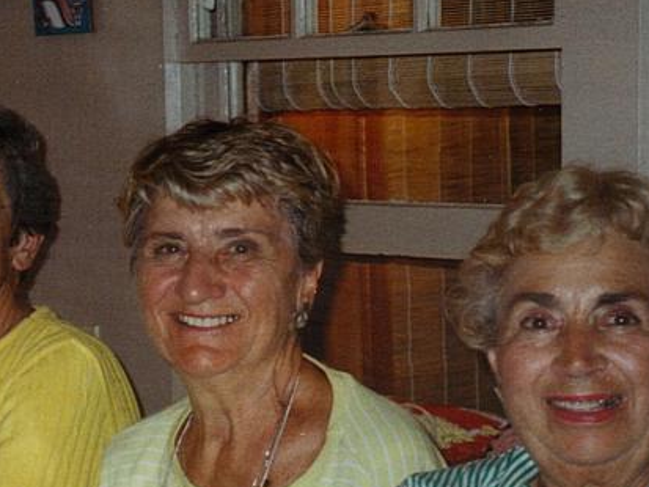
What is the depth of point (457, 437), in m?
2.371
